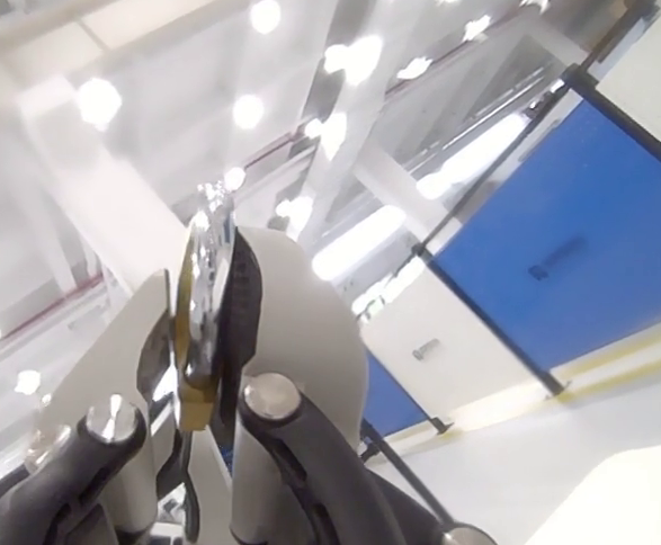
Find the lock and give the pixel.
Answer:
(198, 316)

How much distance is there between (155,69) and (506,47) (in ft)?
12.906

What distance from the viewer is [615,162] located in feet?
7.992

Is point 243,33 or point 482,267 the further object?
point 243,33

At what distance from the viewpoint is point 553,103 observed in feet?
8.128

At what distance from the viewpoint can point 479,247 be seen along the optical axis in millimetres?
3260

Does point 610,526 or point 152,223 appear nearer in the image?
point 610,526

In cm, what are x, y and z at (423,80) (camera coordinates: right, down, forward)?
(86.6, -179.8, 536.8)

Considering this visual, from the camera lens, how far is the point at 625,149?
7.785 feet

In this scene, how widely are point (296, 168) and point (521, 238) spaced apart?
281.3 cm

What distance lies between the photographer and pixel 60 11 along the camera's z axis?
8.899 ft

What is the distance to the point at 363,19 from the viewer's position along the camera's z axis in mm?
4459

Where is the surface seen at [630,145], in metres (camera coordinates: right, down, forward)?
(1.158, -0.493, 2.356)

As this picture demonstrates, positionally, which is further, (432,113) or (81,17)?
(432,113)

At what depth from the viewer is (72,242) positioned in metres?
4.117

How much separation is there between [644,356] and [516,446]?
787 millimetres

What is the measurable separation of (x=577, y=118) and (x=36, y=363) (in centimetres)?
482.1

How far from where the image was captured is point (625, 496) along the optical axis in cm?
57.3
